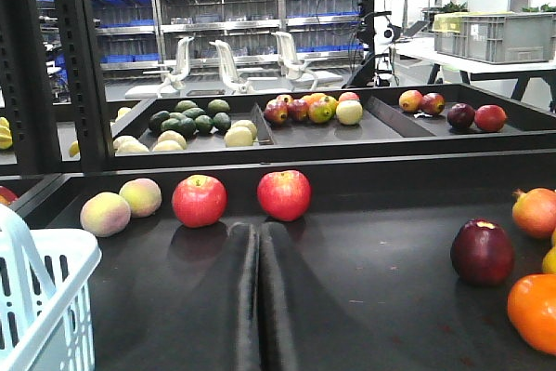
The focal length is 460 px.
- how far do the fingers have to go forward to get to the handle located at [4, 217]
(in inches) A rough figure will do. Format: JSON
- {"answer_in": 8}
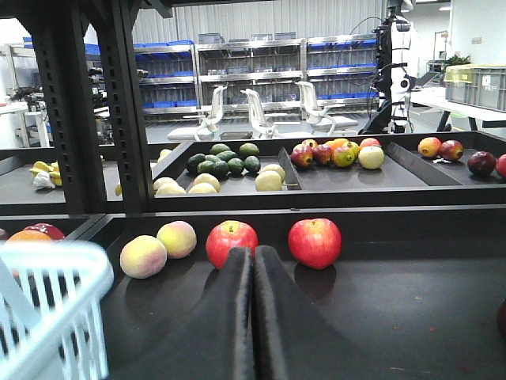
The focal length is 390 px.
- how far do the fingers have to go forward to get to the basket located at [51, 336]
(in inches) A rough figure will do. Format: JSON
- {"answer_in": 5}
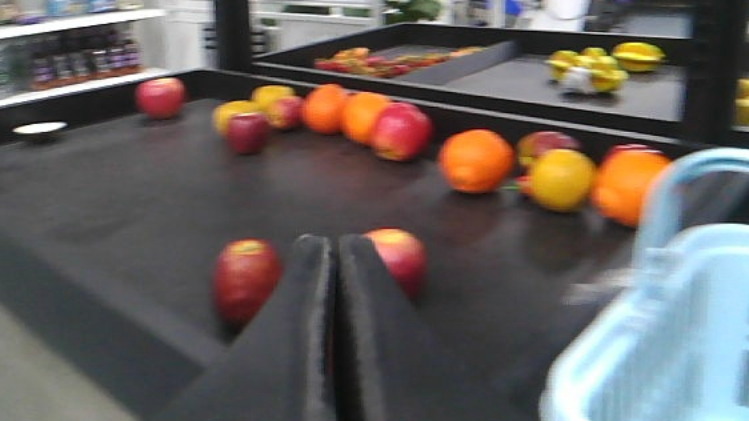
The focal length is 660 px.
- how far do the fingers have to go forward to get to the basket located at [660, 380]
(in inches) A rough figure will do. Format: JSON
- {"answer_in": 8}
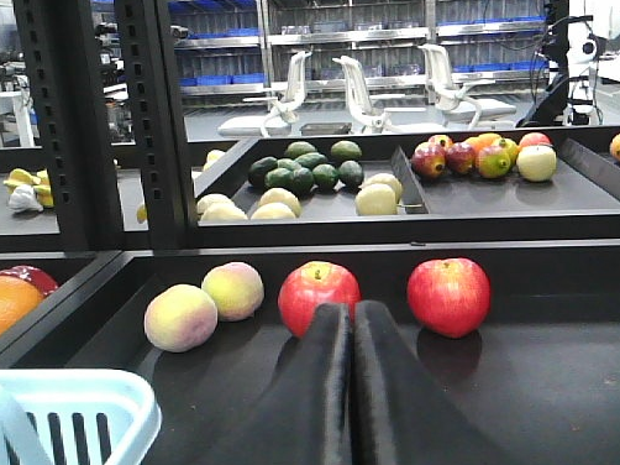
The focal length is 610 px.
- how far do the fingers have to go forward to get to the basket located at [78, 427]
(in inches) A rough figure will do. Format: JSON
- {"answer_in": 9}
